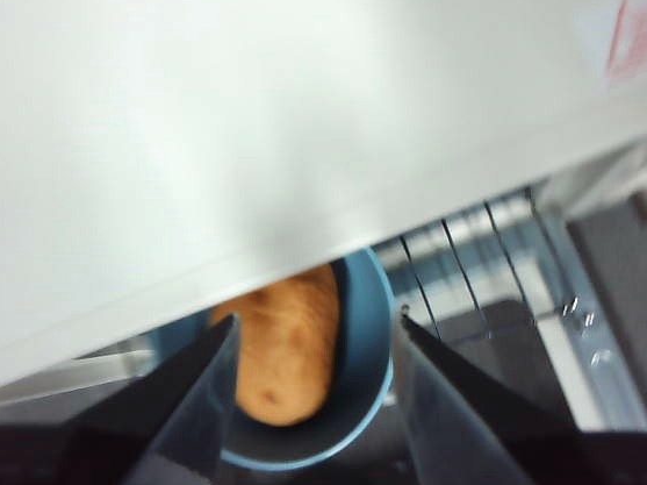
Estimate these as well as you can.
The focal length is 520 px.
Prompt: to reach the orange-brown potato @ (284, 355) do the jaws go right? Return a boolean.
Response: false

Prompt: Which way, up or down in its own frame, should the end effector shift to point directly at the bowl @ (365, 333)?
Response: down

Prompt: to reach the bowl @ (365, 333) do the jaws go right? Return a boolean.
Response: true

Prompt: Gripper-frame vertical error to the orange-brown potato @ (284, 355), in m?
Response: 0.069 m down

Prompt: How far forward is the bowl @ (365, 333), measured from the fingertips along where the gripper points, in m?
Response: 0.110 m

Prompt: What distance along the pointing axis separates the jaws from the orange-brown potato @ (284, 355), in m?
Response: 0.085 m

